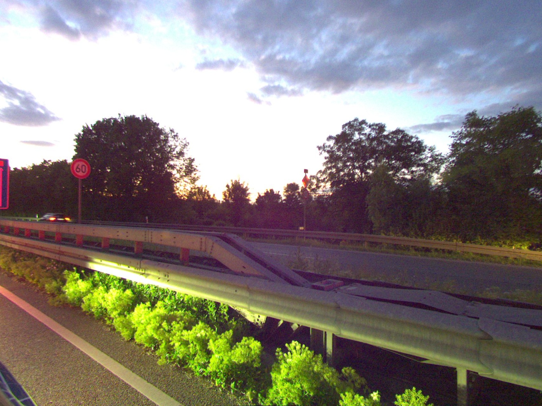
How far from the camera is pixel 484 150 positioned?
16.0 meters

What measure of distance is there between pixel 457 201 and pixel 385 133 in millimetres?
19424

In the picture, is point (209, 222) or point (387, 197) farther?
point (209, 222)

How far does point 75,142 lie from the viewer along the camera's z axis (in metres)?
38.6

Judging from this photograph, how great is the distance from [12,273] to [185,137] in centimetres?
3016

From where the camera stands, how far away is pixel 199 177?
35697 mm

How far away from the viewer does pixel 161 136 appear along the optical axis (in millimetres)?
35499

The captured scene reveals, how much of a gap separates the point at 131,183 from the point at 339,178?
2009cm

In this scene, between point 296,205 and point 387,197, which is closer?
point 387,197

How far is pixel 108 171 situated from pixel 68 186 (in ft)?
26.7

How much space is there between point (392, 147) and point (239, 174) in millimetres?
17635

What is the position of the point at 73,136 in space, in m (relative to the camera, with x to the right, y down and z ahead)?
(-22.73, -7.46, 38.32)

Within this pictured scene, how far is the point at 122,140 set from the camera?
32.8 m

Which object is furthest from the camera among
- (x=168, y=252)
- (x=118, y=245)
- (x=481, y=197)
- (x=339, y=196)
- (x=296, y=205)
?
(x=296, y=205)

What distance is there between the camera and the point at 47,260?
7638mm

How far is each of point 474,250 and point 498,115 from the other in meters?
6.38

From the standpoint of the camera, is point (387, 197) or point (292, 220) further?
point (292, 220)

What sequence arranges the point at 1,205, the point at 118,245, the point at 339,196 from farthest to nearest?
the point at 339,196
the point at 1,205
the point at 118,245

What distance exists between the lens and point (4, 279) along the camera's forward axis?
7.12 meters

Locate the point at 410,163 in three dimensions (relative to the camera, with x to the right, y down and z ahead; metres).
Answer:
(12.66, -3.50, 30.84)

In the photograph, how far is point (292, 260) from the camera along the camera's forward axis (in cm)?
1146

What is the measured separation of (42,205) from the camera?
53448 millimetres

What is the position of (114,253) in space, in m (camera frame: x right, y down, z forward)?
(-2.91, 0.91, 6.25)
